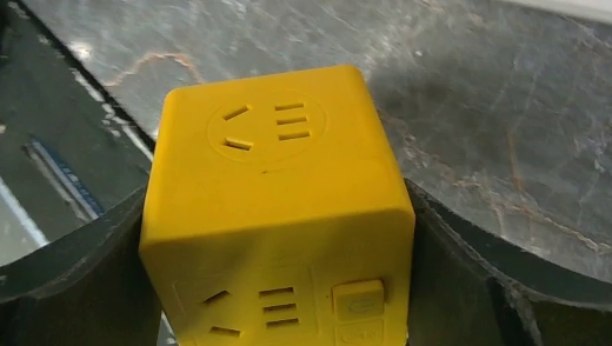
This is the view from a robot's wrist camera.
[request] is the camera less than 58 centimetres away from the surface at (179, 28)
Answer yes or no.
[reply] yes
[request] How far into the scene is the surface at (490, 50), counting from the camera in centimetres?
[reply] 17.4
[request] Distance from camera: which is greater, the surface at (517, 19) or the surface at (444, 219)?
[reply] surface at (517, 19)
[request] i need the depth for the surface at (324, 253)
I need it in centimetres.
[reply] 11.1
